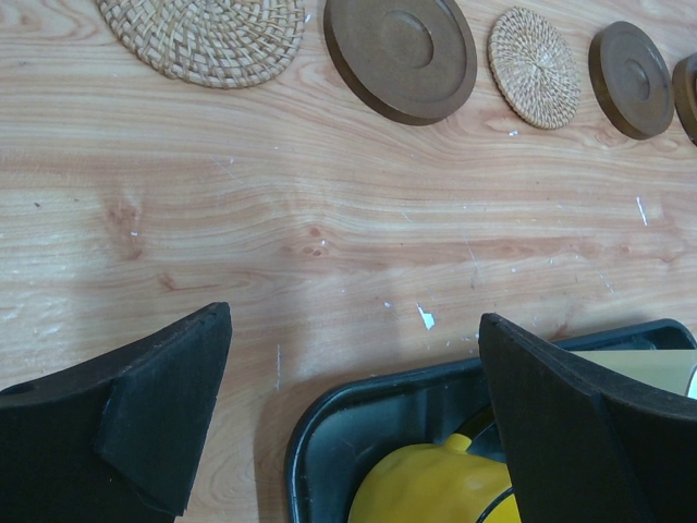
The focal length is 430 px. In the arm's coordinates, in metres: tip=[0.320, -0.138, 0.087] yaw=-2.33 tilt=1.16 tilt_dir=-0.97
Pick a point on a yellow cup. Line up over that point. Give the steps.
Yellow cup: at (436, 490)
Going straight down, the gripper lands at: (289, 332)
Gap right in the image ≈ 0.050 m
Gap up in the image ≈ -0.066 m
Image right, in the arm's axes = (cos(yaw), sin(yaw)) = (cos(-2.33), sin(-2.33)) = (-0.688, -0.725)
Image up, in the arm's axes = (-sin(yaw), cos(yaw)) = (0.725, -0.688)
Move = gap right × image right + gap up × image up = 0.050 × (-0.688, -0.725) + (-0.066) × (0.725, -0.688) = (-0.082, 0.009) m
Goal = tip + move = (0.320, -0.138) + (-0.082, 0.009) = (0.238, -0.129) m
Distance to move = √((-0.082)² + 0.009²) = 0.082 m
Lined up already (within 0.02 m)? 0.082 ≥ 0.02, so no
